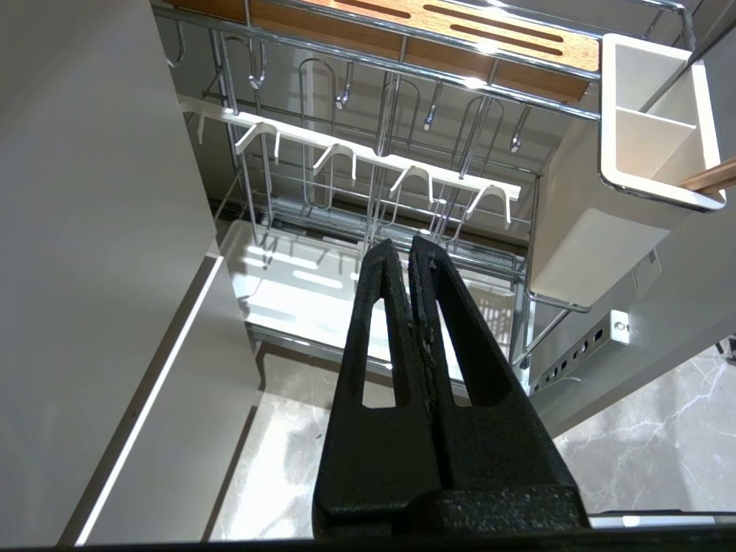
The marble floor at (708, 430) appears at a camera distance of 34.5 inches.
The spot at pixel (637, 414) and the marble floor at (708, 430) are 5.2 inches apart.
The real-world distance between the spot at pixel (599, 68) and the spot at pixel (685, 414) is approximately 29.8 inches.
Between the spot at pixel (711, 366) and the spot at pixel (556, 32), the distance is 31.7 inches.
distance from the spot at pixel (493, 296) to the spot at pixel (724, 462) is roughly 19.5 inches
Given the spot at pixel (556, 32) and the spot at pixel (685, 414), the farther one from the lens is the spot at pixel (685, 414).
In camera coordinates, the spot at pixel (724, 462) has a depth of 33.8 inches.
